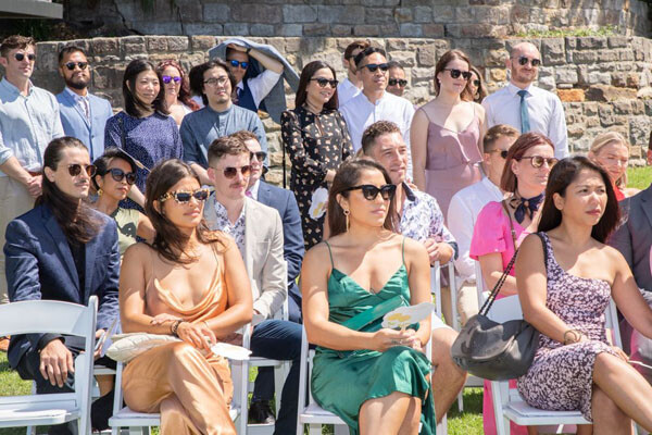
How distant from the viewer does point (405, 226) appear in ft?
18.0

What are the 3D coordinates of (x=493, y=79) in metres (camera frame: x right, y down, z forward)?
(2.54, -2.08, 13.86)

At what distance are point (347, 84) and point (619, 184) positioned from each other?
2.80 metres

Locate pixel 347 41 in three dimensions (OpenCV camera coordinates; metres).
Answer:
(0.31, -2.53, 13.23)

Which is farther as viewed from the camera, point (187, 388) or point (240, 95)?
point (240, 95)

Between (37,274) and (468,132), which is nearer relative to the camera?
(37,274)

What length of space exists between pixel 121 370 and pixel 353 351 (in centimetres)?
111

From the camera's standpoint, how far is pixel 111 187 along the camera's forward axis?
5.77m

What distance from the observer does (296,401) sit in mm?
4797

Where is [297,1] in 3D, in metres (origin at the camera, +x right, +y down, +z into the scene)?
(-0.47, -3.54, 15.05)

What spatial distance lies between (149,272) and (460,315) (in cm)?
209

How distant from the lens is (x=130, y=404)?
422cm

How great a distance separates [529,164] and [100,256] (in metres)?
2.51

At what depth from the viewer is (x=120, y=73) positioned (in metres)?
12.0

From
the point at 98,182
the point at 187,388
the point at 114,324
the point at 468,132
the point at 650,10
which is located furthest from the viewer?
the point at 650,10

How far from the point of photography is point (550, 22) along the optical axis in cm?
1678

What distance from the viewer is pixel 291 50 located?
12.9 meters

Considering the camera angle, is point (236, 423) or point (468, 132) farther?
point (468, 132)

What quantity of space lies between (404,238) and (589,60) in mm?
10833

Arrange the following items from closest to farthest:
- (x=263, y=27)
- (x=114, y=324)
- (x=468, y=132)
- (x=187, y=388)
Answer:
(x=187, y=388) < (x=114, y=324) < (x=468, y=132) < (x=263, y=27)

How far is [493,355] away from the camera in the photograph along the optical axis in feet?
13.9

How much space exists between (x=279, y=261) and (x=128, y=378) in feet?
4.62

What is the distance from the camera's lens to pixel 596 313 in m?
4.54
